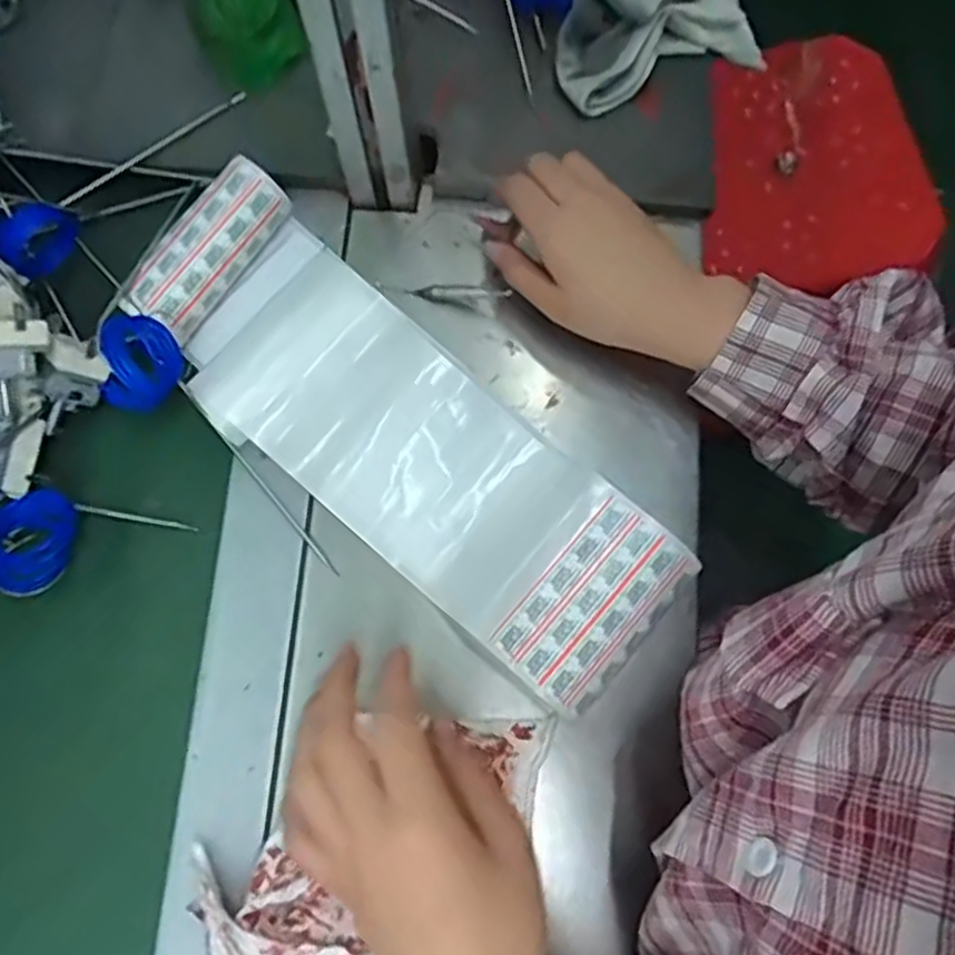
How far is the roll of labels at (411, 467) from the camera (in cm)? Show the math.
Edge pixels: (229, 293), (640, 638)
Actual size ~ 30.0 cm
Apparent size = sqrt((640 - 229)**2 + (638 - 293)**2) = 537 px
Focal length ~ 790 px
Distance = focal length * actual size / apparent size = 790 * 30.0 / 537 = 44.1 cm
